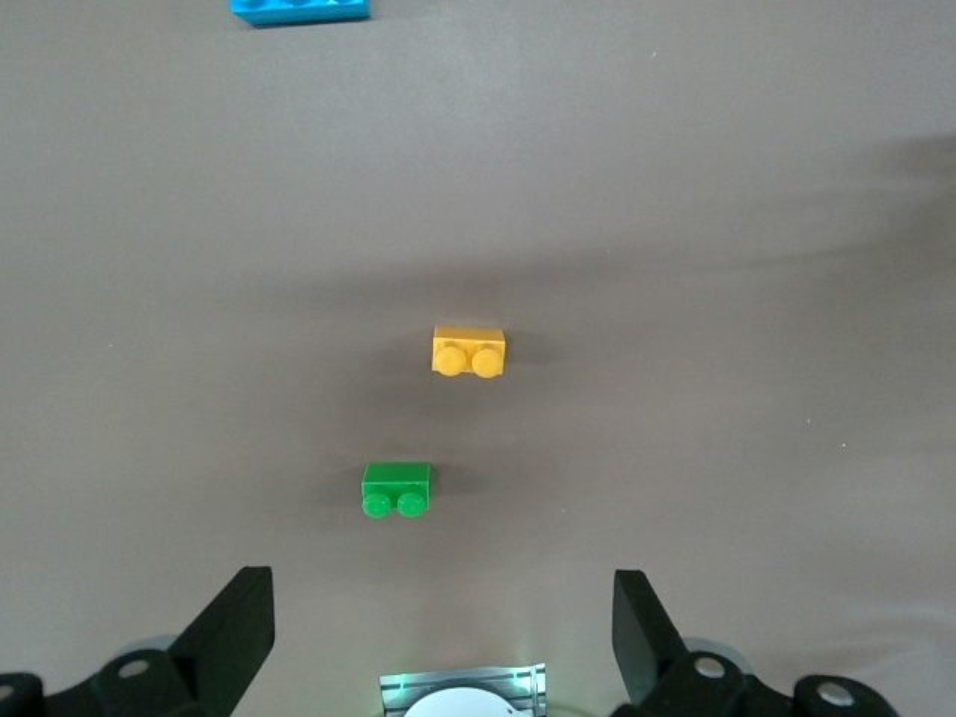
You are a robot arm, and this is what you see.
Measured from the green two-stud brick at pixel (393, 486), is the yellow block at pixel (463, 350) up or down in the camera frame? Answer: Up.
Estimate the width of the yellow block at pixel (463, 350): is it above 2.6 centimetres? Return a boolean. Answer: True
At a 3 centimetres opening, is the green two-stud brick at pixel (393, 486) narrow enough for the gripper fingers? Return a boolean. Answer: False
